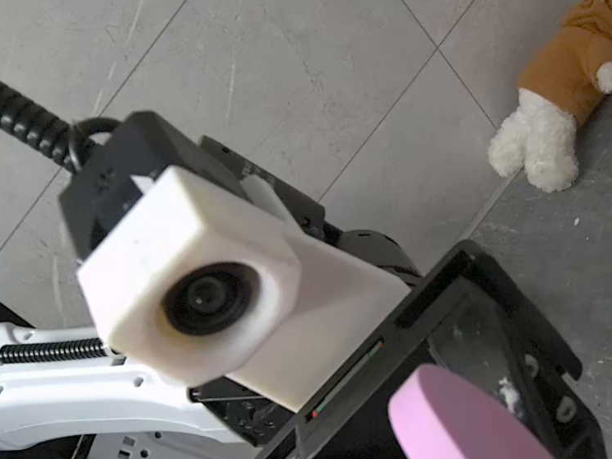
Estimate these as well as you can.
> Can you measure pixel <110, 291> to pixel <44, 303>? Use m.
Somewhere around 0.688 meters.
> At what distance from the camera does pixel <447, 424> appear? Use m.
I'd say 0.083 meters.
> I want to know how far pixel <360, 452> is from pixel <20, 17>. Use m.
About 0.636 meters, straight-line.
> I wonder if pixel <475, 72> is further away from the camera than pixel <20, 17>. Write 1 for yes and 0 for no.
1
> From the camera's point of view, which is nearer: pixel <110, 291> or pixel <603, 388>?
Pixel <110, 291>, by the look of it.
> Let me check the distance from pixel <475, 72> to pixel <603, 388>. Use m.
0.481 meters
